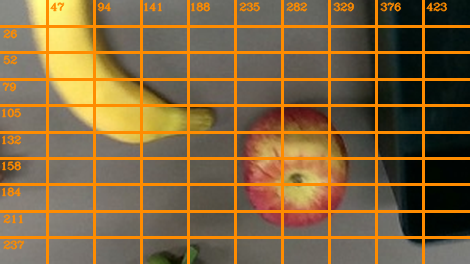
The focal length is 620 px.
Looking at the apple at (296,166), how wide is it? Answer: 6.4 cm
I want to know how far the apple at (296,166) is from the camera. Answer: 36.9 cm
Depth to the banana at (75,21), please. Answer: 35.5 cm
